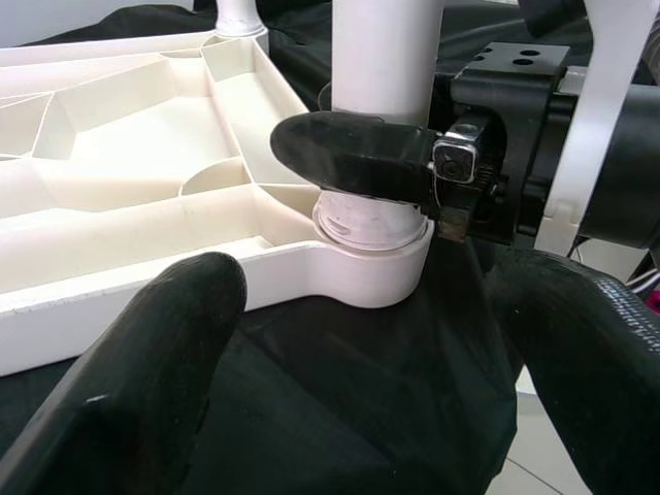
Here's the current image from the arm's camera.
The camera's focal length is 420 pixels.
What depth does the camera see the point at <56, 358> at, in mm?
Roughly 167mm.

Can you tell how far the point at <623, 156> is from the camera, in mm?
Roughly 104mm.

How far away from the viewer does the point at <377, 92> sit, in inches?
Roughly 5.2in.

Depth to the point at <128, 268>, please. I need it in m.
It's about 0.193m away.

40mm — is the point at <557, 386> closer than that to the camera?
no

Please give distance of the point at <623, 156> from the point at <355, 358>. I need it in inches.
4.8in or so.

